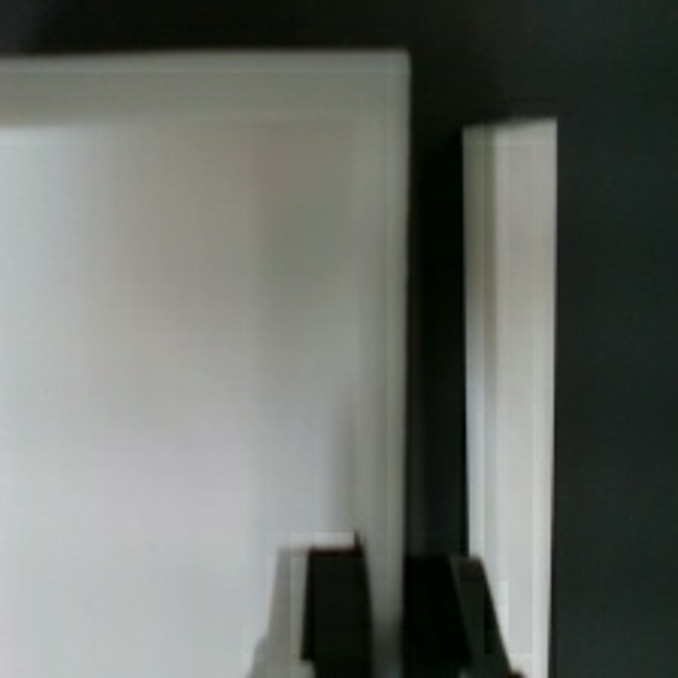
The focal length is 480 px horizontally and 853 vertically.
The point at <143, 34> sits 164 millimeters from the camera.
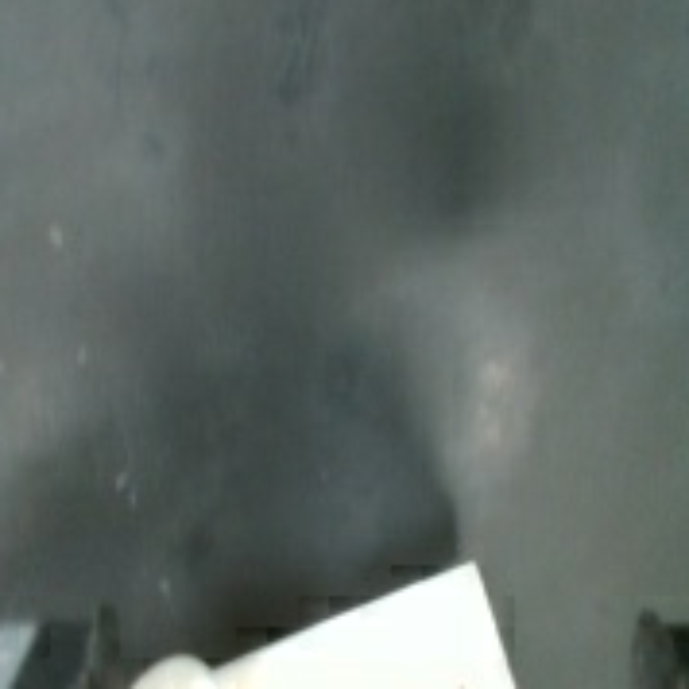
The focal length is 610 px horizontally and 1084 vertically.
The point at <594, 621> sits 143 millimeters from the camera.
